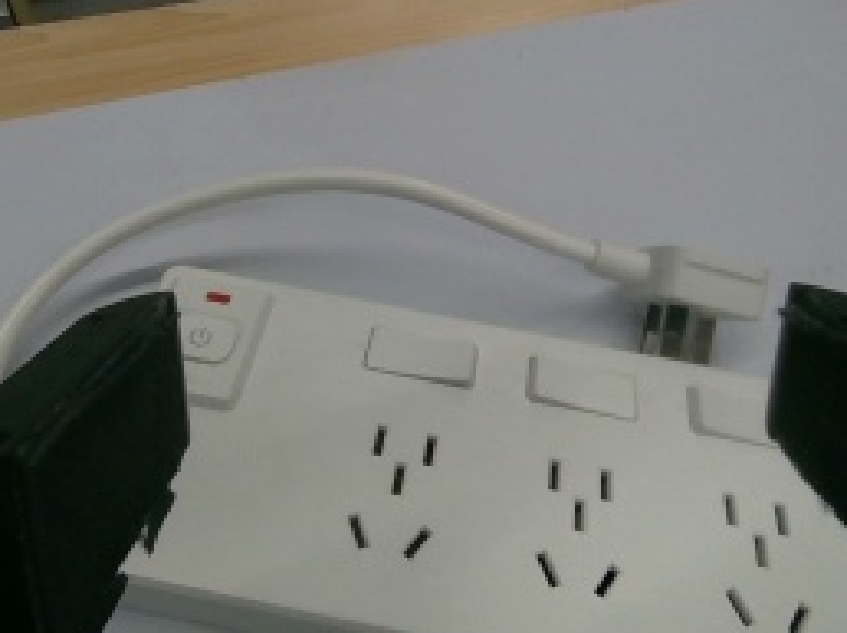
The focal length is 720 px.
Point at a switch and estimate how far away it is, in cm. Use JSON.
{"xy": [569, 388], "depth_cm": 19.1}
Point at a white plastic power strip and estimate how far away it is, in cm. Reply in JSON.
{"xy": [484, 500], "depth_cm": 17.1}
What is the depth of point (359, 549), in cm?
16.1
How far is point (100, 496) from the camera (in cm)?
7.1
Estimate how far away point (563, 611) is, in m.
0.157
